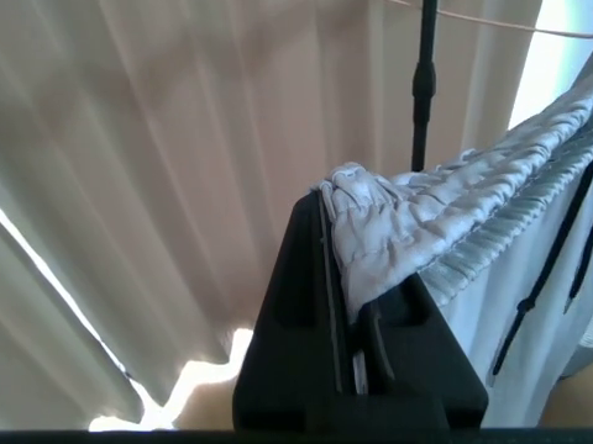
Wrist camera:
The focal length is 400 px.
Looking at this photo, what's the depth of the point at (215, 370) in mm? 1086
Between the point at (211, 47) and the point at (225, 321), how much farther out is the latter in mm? 384
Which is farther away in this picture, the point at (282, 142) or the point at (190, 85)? point at (282, 142)
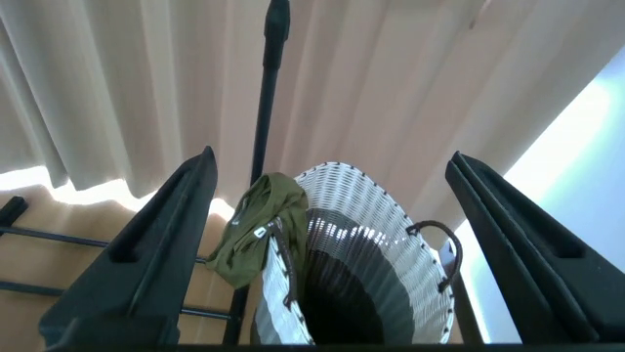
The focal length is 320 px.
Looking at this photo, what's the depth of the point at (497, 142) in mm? 855
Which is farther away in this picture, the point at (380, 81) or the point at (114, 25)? point at (380, 81)
